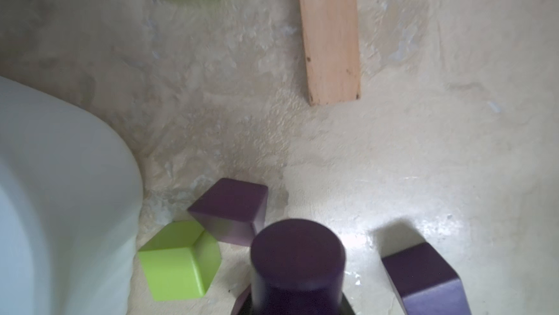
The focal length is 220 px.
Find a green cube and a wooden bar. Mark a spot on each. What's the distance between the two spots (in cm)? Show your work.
Green cube: pixel (179, 259), depth: about 11.0 cm
Wooden bar: pixel (331, 46), depth: about 9.5 cm
Difference across the image: about 12.0 cm
Depth difference = 11.0 - 9.5 = 1.5 cm
Distance = sqrt(difference across the image^2 + depth difference^2) = sqrt(12.0^2 + 1.5^2) = 12.1 cm
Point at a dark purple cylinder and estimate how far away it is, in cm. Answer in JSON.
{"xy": [298, 273], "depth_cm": 5.9}
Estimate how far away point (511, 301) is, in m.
0.143
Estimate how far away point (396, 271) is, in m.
0.126
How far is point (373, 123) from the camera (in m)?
0.117
